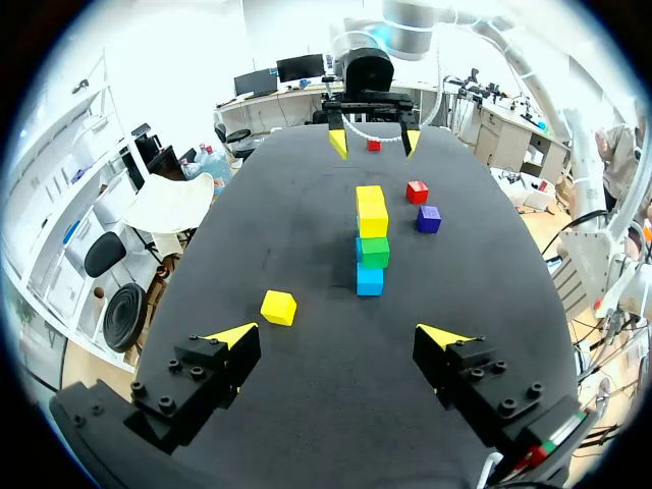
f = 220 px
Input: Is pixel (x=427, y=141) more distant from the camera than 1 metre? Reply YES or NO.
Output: NO
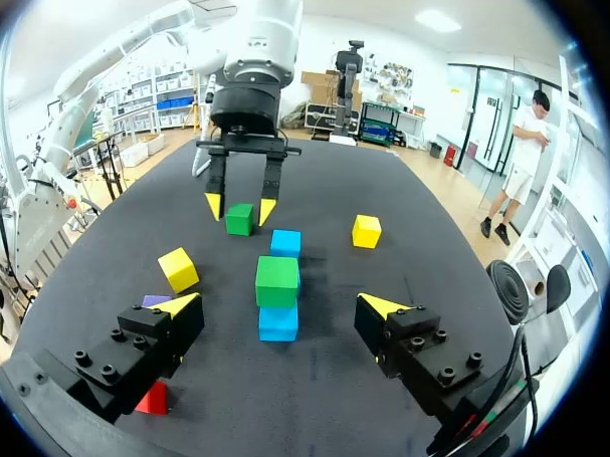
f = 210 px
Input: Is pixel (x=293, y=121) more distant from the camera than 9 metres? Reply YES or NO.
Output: NO
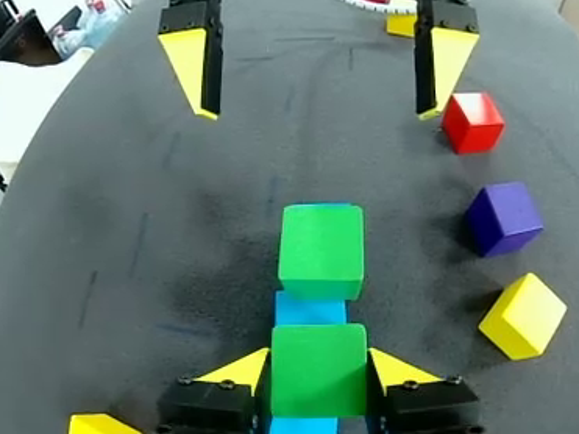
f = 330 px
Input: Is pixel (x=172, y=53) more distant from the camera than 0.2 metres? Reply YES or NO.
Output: NO
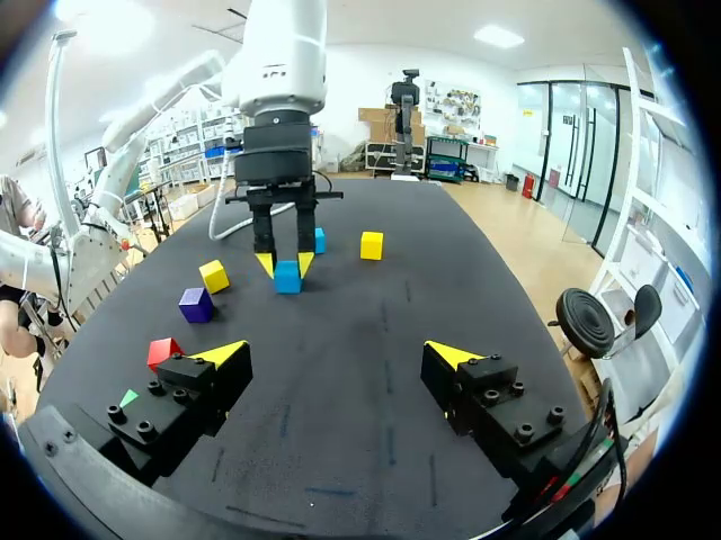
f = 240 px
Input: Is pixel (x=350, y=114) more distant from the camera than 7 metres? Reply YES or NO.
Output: NO
